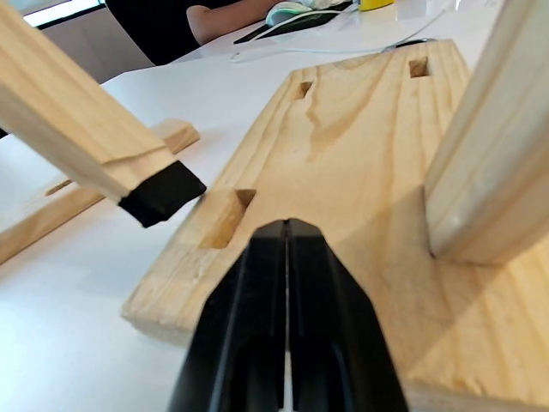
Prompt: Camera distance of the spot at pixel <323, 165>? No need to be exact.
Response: 14 cm

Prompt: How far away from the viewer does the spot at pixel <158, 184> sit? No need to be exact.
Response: 13 cm

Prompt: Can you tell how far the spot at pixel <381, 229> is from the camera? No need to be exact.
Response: 10 cm

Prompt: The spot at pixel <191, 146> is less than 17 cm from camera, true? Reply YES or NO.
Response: NO

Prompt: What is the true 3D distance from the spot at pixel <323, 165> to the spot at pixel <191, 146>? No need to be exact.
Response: 15 cm

